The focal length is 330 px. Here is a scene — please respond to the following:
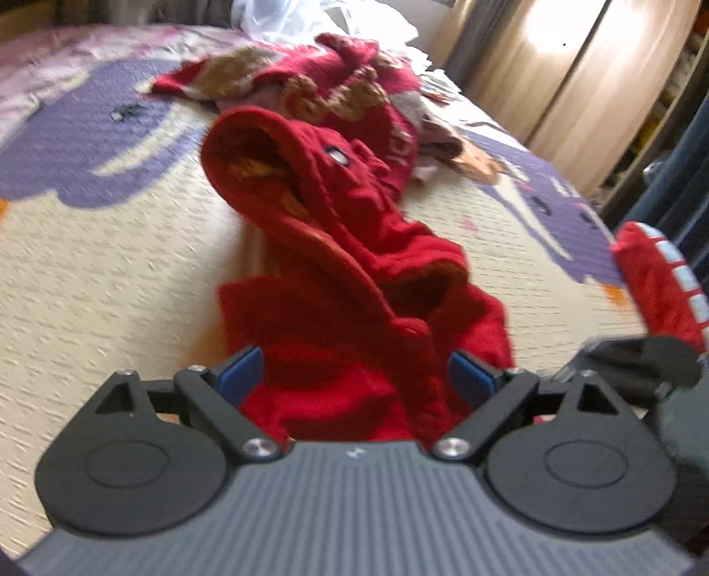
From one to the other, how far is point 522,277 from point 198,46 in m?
0.93

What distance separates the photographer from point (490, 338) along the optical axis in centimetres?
23.5

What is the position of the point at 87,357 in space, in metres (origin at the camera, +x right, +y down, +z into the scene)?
(-0.171, 0.053, 0.153)

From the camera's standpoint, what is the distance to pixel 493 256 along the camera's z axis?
0.38 metres

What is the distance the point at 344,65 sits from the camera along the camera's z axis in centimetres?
41.7

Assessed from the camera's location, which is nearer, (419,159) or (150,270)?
(150,270)

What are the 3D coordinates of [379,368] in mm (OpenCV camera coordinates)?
(14, 55, 188)

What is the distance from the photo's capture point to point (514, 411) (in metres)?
0.07

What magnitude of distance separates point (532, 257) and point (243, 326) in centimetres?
39.1

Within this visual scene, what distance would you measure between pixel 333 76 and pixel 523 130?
4.252ft

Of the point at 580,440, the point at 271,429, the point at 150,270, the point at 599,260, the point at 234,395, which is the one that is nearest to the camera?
the point at 580,440

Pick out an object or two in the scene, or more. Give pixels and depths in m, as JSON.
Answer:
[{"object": "red hooded fleece garment", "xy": [354, 274], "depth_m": 0.193}, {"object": "bed mat", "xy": [88, 266], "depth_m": 0.189}]

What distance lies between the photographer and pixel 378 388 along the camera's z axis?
0.18 metres

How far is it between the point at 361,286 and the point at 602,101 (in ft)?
4.57

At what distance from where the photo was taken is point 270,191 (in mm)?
214

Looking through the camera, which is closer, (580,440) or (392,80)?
(580,440)

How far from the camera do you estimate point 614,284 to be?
0.48 m

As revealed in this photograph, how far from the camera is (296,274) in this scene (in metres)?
0.20
